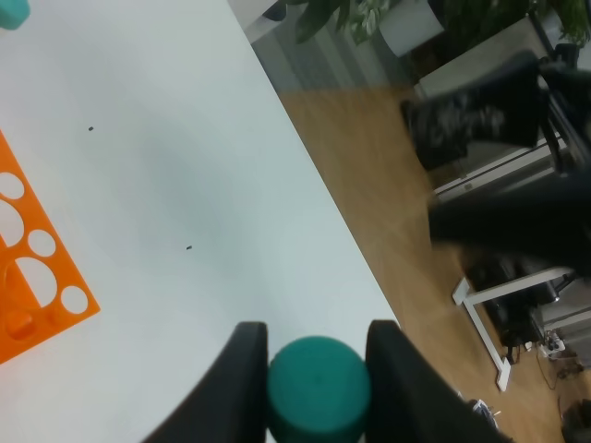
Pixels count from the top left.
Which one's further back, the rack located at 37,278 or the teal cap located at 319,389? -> The rack, I'd say.
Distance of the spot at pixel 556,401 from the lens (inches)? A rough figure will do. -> That's 146 in.
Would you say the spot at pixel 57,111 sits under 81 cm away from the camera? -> yes
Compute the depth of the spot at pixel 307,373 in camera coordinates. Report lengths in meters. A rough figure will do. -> 0.11 m.
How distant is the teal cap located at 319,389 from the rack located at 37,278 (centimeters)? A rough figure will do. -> Straight line: 29 cm.
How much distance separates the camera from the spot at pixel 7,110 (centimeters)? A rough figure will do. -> That's 37 cm.
